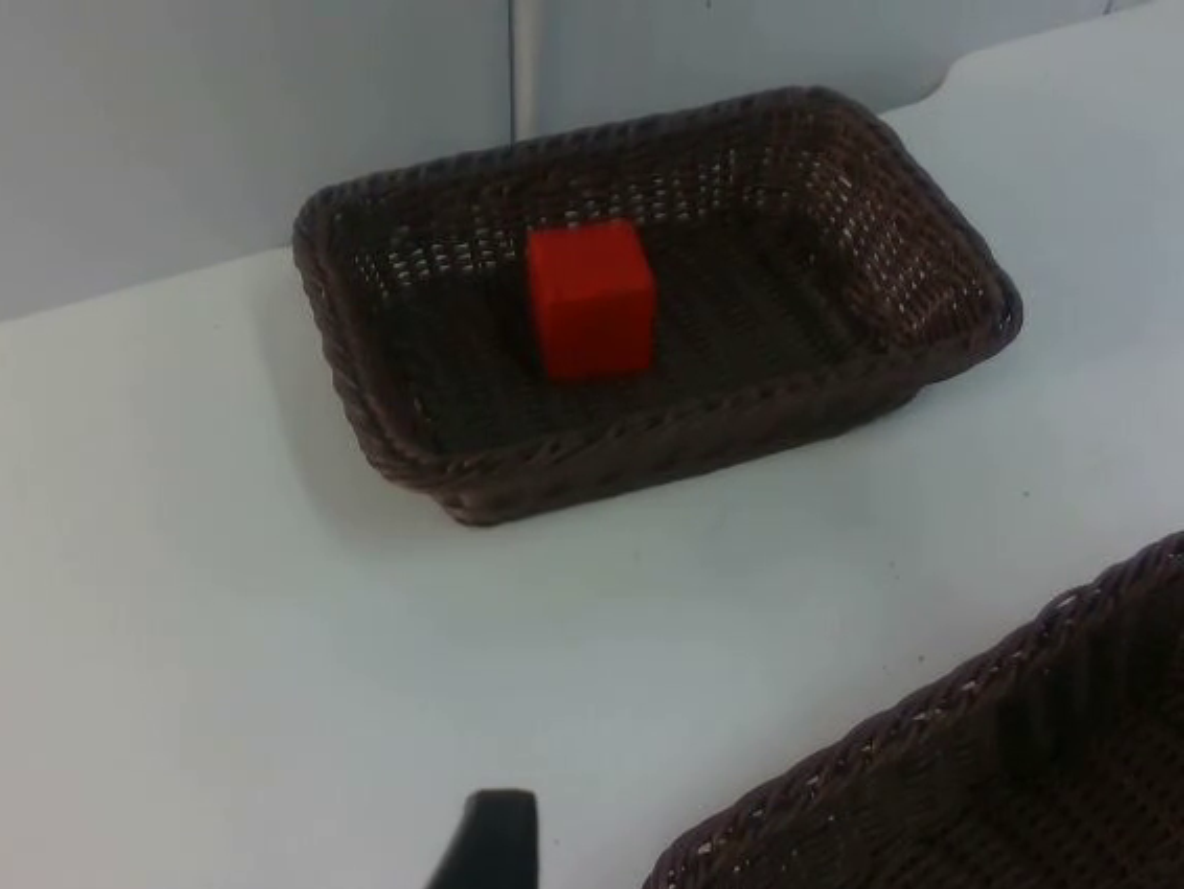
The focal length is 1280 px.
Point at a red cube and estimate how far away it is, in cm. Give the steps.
Location: (590, 281)
Edges: (586, 227), (603, 377)
Apparent size = √((603 - 586)² + (377 - 227)²) = 151 px
Physical size ≈ 6.8 cm
Distance from the camera = focal length × physical size / apparent size = 1280 × 6.8 / 151 = 57.6 cm
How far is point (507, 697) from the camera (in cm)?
52.0
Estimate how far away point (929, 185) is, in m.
0.607
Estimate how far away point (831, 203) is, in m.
0.645
